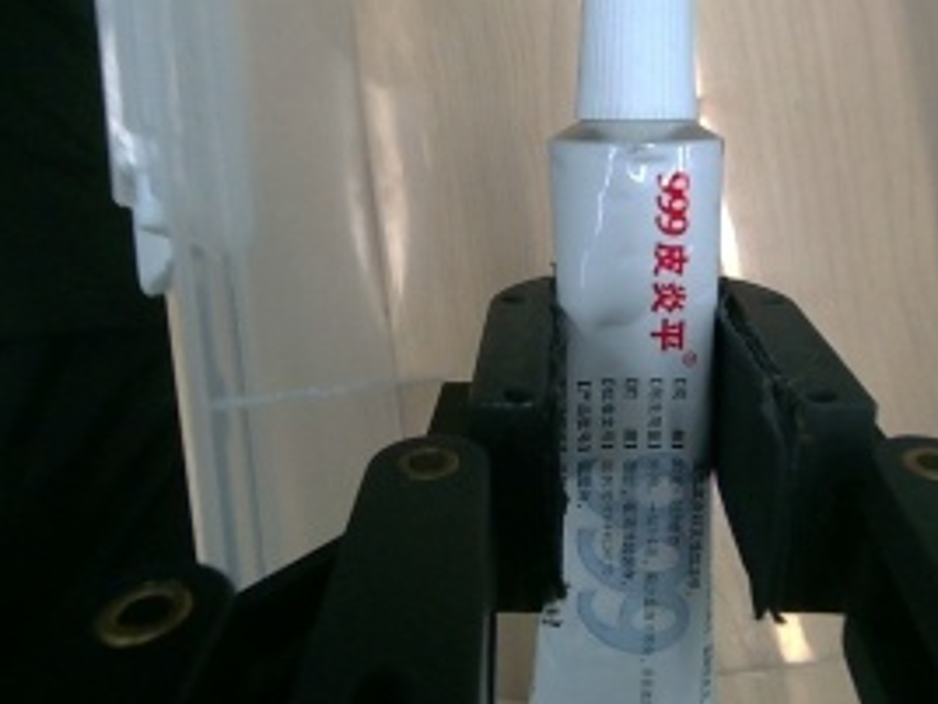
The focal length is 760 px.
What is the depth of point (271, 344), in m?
0.216
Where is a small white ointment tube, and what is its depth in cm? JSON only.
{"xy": [635, 348], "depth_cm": 9.0}
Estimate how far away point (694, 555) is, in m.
0.094
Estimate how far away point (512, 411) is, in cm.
7.6
